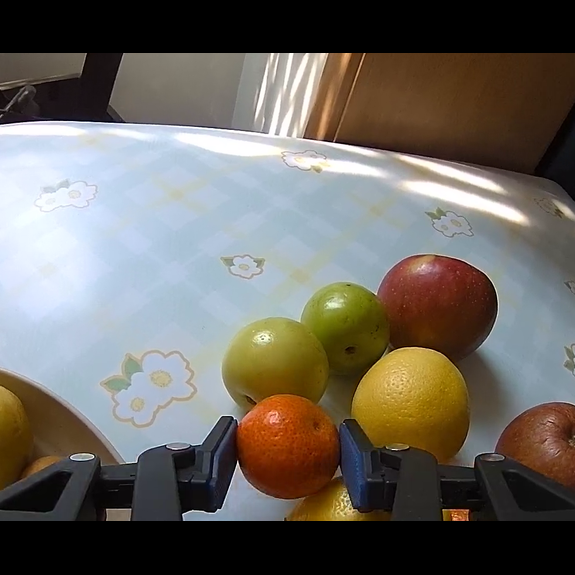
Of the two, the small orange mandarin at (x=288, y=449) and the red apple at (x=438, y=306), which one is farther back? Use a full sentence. In this photo, of the small orange mandarin at (x=288, y=449) and the red apple at (x=438, y=306), the more distant one is the red apple.
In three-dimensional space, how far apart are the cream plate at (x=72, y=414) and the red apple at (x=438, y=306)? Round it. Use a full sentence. The distance separating the cream plate at (x=72, y=414) and the red apple at (x=438, y=306) is roughly 18 centimeters.
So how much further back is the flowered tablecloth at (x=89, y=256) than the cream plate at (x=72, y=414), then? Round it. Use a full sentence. With the cream plate at (x=72, y=414) set to zero depth, the flowered tablecloth at (x=89, y=256) sits at 9 centimeters.
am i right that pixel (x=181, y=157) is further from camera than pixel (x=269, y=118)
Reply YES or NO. NO
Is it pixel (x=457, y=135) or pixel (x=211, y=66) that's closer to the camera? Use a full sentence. Checking pixel (x=457, y=135) against pixel (x=211, y=66), the one with less depth is pixel (x=457, y=135).
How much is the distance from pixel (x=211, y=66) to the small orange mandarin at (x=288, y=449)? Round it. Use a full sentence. As the crow flies, pixel (x=211, y=66) to the small orange mandarin at (x=288, y=449) is 102 centimeters.
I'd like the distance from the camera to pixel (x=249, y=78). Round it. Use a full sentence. The camera is separated from pixel (x=249, y=78) by 87 centimeters.
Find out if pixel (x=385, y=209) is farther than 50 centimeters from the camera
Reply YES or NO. NO
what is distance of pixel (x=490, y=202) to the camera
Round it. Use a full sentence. The camera's distance to pixel (x=490, y=202) comes out to 41 centimeters.
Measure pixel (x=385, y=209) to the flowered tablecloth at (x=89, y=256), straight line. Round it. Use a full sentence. A straight line from pixel (x=385, y=209) to the flowered tablecloth at (x=89, y=256) would be 23 centimeters long.
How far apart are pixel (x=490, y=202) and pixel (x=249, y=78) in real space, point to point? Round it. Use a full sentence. The distance from pixel (x=490, y=202) to pixel (x=249, y=78) is 66 centimeters.
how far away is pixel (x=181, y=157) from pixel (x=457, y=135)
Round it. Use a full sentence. Going straight from pixel (x=457, y=135) to pixel (x=181, y=157) covers 33 centimeters.
